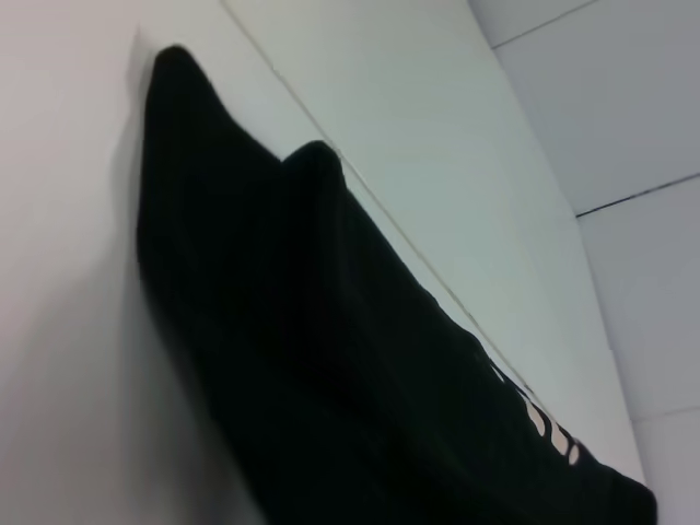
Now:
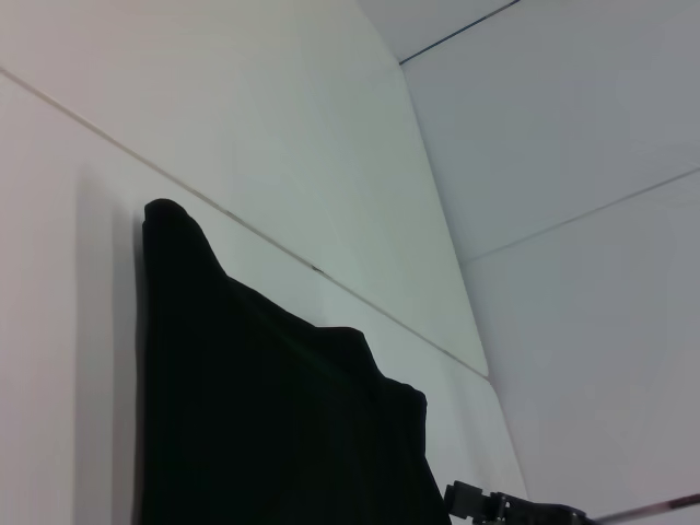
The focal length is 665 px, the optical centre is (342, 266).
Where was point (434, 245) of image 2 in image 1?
[610, 396]
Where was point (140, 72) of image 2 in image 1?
[417, 180]
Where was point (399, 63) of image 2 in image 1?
[576, 216]
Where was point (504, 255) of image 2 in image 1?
[682, 420]
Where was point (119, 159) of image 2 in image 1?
[406, 247]
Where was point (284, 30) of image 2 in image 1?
[500, 167]
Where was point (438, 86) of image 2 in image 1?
[615, 241]
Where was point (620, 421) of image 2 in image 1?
out of view
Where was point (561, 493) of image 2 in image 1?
out of view
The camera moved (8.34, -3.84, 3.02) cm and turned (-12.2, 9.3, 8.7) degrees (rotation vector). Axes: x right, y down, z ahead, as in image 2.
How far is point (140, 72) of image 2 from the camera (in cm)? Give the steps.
Same point in image 1: (417, 180)
Lens distortion: small
Corrected for the turn = (417, 180) rotated by (12.2, -9.3, -8.7) degrees = (284, 28)
Parallax in x = 284 − 140 = 144 px
Pixels from centre = 284 − 342 = -58 px
Depth = (focal length × move right − pixels from centre × move ahead) / parallax = (665 × 8.34 − (-58) × 3.02) / 144 = (5546.1 − (-175.16)) / 144 = 5721.26 / 144 = 39.7 cm
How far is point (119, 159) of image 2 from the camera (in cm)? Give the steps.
Same point in image 1: (406, 247)
Lens distortion: small
Corrected for the turn = (406, 247) rotated by (12.2, -9.3, -8.7) degrees = (283, 101)
Parallax in x = 283 − 119 = 164 px
Pixels from centre = 283 − 342 = -59 px
Depth = (focal length × move right − pixels from centre × move ahead) / parallax = (665 × 8.34 − (-59) × 3.02) / 164 = (5546.1 − (-178.18)) / 164 = 5724.28 / 164 = 34.9 cm
